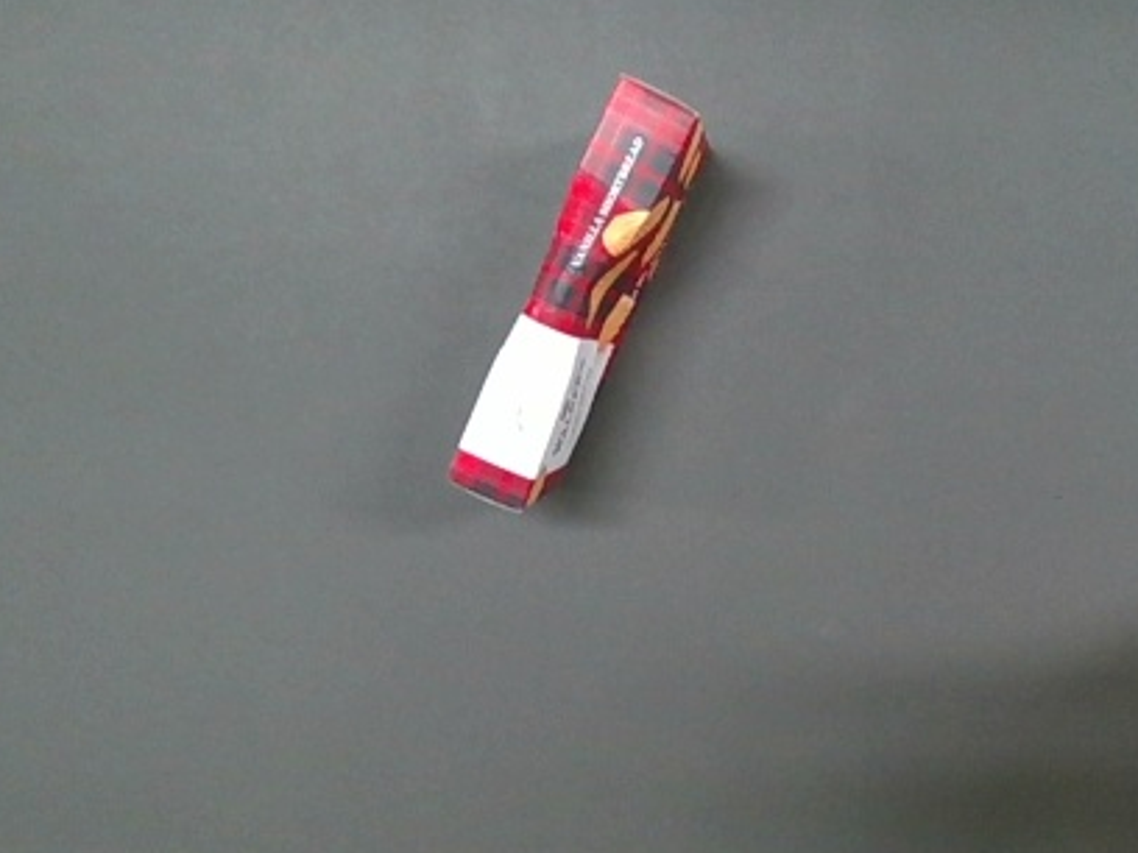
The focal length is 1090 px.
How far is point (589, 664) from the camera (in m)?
0.648
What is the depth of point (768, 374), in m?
0.617
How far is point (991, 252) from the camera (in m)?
0.603
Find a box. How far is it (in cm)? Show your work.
Pixel: (645, 149)
Opposite edges: (491, 502), (669, 99)
Apparent span = √((669 − 491)² + (502 − 99)²) = 441 px
Real span ≈ 20.7 cm
Depth = focal length × real span ÷ apparent span = 1090 × 20.7 ÷ 441 = 51.2 cm
